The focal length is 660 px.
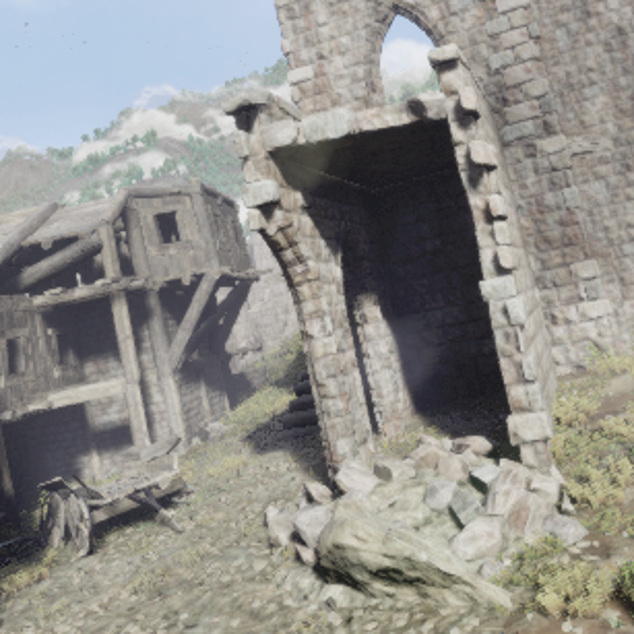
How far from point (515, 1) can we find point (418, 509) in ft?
37.4

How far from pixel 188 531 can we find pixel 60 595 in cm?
218

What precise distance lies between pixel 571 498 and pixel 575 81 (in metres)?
9.72

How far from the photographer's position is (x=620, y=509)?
8.04 m

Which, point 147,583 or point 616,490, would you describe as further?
point 147,583

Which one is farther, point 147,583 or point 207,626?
point 147,583

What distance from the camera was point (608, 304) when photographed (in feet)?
45.8

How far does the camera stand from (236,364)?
41.4 m

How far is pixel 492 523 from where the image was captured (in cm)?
797

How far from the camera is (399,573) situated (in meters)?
7.33

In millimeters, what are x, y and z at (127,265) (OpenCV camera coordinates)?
(-7285, -2123, 25715)

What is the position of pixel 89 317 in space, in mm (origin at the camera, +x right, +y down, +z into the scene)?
(-7043, -118, 21007)

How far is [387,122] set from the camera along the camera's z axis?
1045 centimetres

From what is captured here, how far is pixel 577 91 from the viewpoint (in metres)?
14.2

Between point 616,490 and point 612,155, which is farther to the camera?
point 612,155

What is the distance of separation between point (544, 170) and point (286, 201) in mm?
6643

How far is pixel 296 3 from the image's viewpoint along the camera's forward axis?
1613 cm

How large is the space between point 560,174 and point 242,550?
9966mm

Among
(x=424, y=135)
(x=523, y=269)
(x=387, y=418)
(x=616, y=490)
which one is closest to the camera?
(x=616, y=490)

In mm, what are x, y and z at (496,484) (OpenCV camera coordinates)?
(2235, 2015, 8357)

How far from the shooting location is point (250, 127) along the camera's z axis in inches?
417

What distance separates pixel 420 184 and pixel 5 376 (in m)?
11.3

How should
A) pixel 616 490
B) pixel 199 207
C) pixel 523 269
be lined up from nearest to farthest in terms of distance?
pixel 616 490, pixel 523 269, pixel 199 207
